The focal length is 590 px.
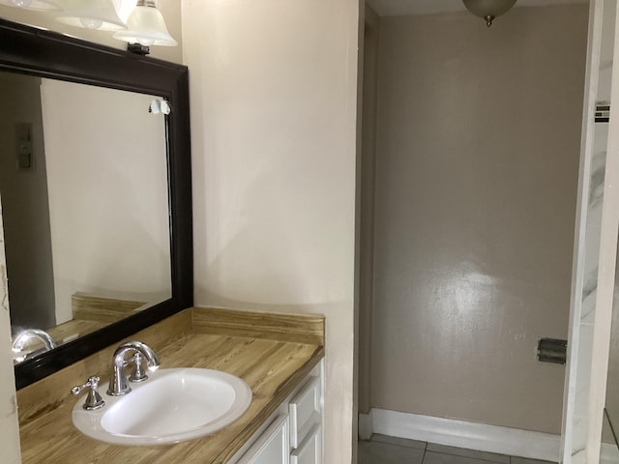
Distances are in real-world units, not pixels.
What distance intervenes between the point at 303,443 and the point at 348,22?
1.43 metres

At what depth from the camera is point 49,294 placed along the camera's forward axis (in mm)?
1635

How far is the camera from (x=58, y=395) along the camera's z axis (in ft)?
5.37

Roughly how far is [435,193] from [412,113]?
0.41 meters

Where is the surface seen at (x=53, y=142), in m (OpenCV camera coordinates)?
(-0.71, -0.25, 1.64)

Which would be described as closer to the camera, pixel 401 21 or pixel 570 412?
pixel 570 412

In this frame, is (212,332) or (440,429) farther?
(440,429)

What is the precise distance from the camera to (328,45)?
2.04m

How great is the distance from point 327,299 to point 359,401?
46.3 inches

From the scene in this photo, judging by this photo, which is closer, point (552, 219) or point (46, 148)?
point (46, 148)

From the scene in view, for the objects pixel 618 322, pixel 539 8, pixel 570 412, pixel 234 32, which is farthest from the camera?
pixel 539 8

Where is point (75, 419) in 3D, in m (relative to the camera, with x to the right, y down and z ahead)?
(-0.60, 0.48, 1.52)

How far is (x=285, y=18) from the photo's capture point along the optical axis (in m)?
2.08

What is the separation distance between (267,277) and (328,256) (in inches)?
10.1

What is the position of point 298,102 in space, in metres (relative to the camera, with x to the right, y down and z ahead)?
(-0.04, -0.46, 2.10)

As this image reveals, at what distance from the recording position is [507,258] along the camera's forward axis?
287 centimetres

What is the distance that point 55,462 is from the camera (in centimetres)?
135

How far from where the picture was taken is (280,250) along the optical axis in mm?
2195

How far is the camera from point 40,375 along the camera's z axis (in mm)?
1585

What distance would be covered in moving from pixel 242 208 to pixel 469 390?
161 cm

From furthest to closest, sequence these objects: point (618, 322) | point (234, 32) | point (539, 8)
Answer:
point (539, 8) > point (234, 32) > point (618, 322)

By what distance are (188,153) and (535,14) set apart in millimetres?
1677

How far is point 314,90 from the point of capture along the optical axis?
208cm
